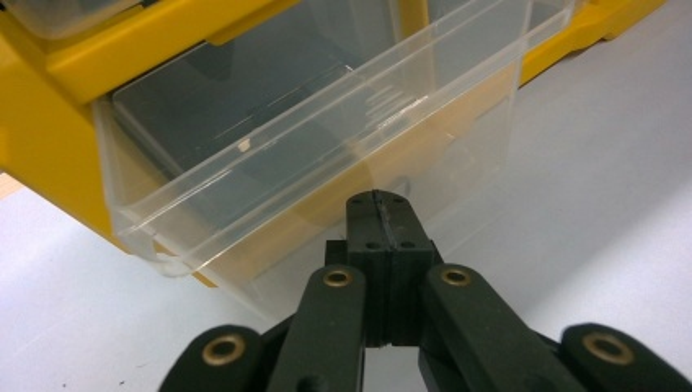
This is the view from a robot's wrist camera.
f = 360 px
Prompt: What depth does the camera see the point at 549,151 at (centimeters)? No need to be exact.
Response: 18

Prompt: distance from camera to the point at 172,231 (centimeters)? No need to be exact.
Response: 7

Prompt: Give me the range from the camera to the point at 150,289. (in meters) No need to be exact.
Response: 0.19

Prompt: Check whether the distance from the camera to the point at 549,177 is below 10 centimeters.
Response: No.

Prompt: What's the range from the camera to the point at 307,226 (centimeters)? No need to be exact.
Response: 11

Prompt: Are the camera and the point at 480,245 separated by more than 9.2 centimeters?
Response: Yes.

